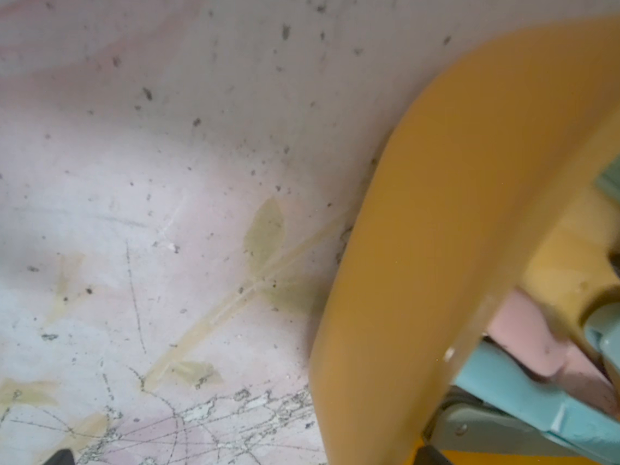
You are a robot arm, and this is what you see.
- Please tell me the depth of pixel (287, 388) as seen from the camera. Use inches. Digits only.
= 5.9
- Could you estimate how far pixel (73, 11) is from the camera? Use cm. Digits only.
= 8.0
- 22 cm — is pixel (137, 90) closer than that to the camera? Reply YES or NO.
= YES
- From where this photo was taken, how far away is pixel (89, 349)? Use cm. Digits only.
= 11.5
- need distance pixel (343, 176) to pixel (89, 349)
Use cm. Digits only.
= 10.2
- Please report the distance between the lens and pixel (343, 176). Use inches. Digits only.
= 4.7
